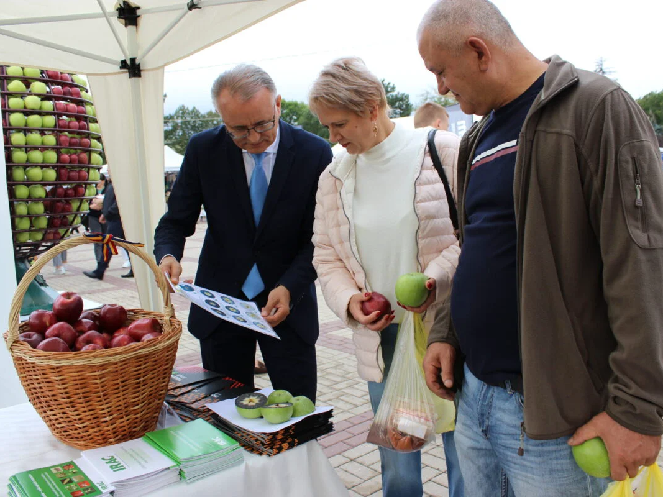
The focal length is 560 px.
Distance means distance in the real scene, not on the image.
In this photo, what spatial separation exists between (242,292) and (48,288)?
1.69 metres

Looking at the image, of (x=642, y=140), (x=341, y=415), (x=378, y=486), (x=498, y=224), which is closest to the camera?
(x=642, y=140)

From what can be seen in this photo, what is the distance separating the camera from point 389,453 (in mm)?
2139

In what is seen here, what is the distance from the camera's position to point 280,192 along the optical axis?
231 cm

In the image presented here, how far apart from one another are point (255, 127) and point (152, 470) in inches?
51.8

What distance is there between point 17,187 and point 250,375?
1.50m

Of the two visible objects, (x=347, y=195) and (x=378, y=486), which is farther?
(x=378, y=486)

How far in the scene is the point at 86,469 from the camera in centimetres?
134

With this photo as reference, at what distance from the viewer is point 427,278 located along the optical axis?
5.86ft

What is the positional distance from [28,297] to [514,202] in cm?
291

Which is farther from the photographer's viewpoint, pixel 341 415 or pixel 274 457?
pixel 341 415

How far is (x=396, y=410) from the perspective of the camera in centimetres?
185

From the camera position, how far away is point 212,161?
239 cm

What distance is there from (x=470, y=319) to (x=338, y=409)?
2.90 metres

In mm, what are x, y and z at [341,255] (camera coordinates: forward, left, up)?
(2086, -37, -27)

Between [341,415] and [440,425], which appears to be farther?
[341,415]

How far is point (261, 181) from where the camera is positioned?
7.70 feet

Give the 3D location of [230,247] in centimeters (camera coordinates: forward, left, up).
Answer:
(234, 42, 0)

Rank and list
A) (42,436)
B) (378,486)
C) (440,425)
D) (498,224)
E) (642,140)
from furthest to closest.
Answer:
(378,486) > (440,425) > (42,436) > (498,224) > (642,140)

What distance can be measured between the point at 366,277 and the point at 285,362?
586mm

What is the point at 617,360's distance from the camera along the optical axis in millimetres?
1060

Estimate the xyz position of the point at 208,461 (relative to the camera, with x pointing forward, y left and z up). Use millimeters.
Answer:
(1360, 299, -518)

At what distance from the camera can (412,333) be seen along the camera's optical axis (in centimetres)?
188
